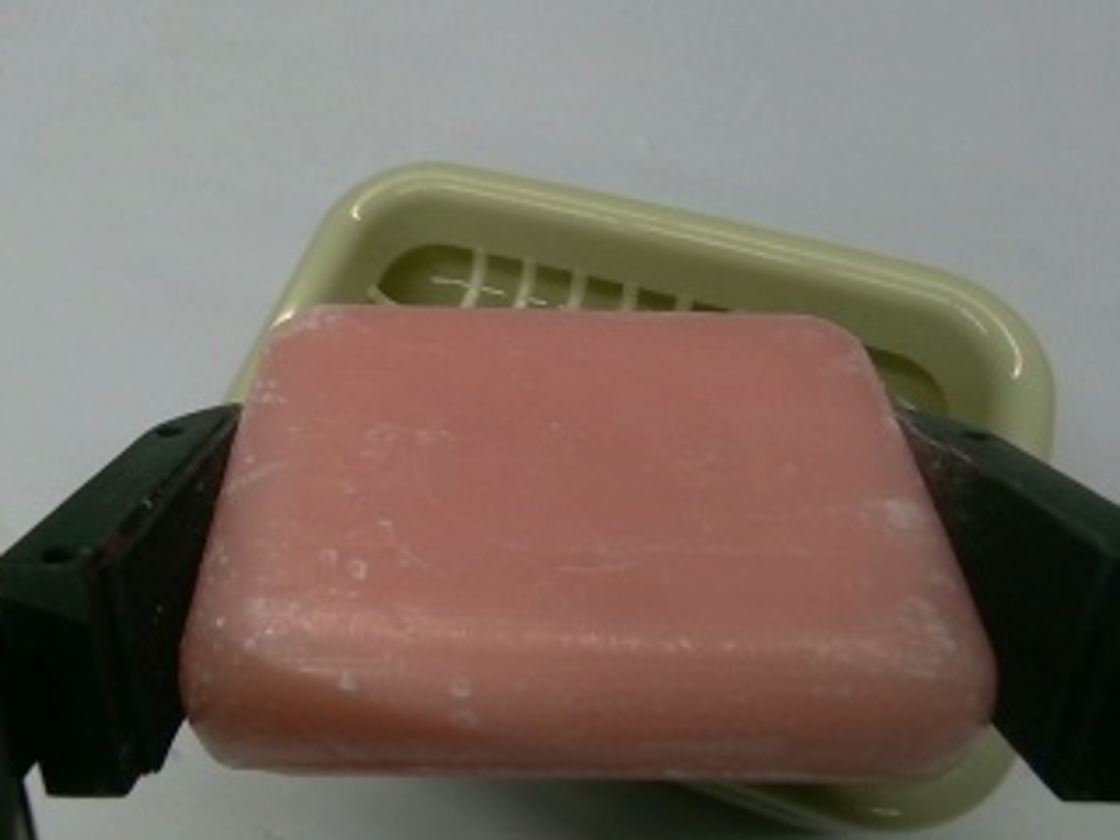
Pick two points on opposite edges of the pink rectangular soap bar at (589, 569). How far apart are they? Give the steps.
True span ≈ 4.8 cm
Opposite edges: (586, 776), (593, 314)
Span in pixels = √((593 − 586)² + (776 − 314)²) = 462 px
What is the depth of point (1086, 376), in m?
0.146
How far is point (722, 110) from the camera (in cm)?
18.3
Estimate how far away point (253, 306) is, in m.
0.172
